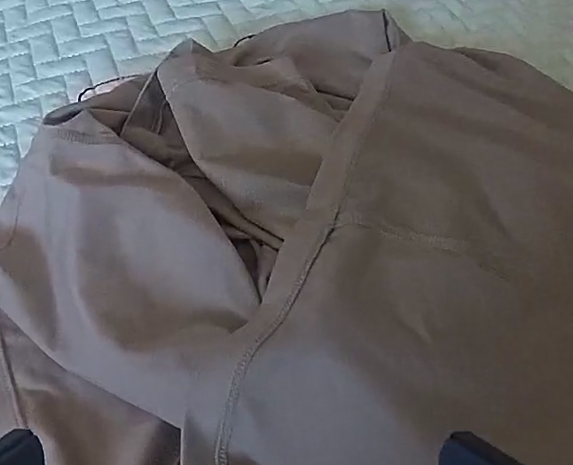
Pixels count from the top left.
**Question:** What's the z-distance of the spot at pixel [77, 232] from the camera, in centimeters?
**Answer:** 23.9 cm

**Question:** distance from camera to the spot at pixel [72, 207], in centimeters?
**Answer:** 24.5 cm

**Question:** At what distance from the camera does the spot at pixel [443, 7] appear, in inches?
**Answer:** 15.7 in

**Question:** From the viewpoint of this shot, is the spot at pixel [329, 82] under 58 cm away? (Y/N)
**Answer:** Y

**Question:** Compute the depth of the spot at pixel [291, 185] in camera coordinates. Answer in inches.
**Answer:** 10.4 in

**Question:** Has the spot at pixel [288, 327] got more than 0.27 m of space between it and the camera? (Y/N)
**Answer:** N

